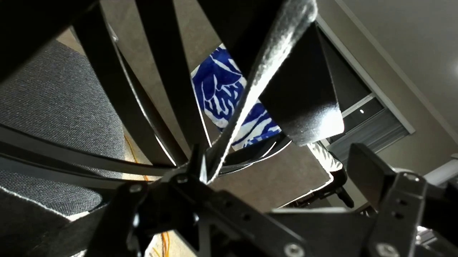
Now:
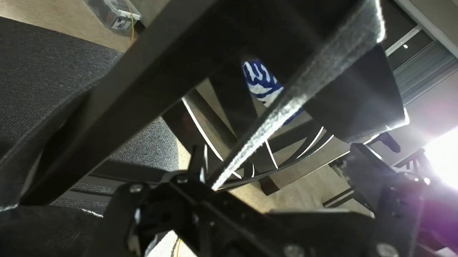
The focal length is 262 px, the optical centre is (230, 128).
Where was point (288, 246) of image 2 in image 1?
on the gripper
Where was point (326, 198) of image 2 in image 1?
hidden
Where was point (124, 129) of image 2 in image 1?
[26, 32]
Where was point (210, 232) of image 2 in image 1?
on the gripper
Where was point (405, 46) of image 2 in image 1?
[361, 111]
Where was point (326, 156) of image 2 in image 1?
[282, 198]
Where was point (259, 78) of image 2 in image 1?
[225, 113]
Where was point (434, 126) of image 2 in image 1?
hidden
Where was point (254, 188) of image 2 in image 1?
hidden
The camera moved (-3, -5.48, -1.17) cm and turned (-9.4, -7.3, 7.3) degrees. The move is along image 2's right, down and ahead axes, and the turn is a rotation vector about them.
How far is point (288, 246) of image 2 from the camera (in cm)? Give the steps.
Same point in image 1: it moves with the camera, so can't triangulate
Estimated depth: about 7.0 cm
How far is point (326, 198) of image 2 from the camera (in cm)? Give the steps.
Same point in image 1: hidden, so can't triangulate
Estimated depth: about 251.4 cm
